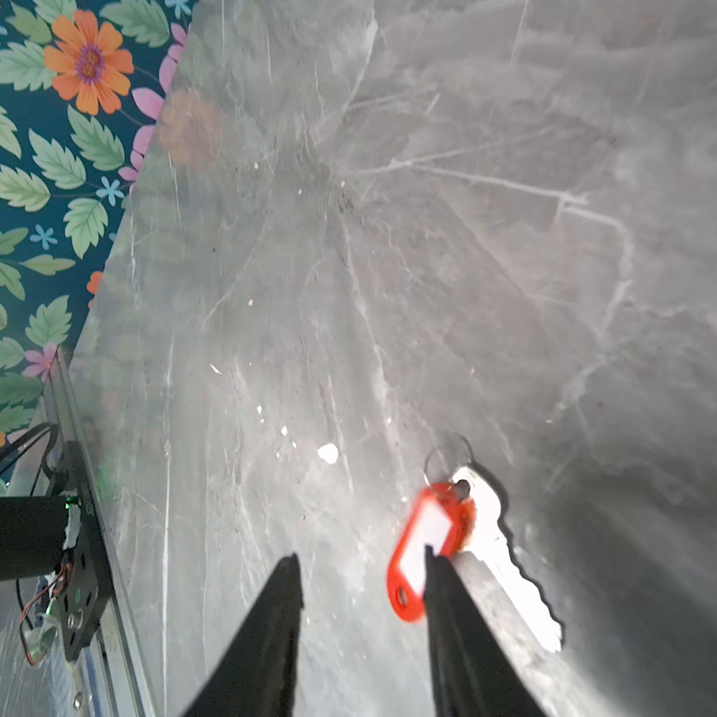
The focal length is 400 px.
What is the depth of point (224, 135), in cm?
35.1
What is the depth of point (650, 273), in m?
0.120
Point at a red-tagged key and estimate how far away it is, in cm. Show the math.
Position in the image: (438, 526)
Endpoints: (392, 606), (455, 493)
Span in pixels = √((455 − 392)² + (606 − 493)²) = 129 px
Real span ≈ 4.6 cm
Distance from the camera = focal length × real span ÷ span in pixels = 400 × 4.6 ÷ 129 = 14.3 cm
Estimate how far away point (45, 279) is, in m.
0.558
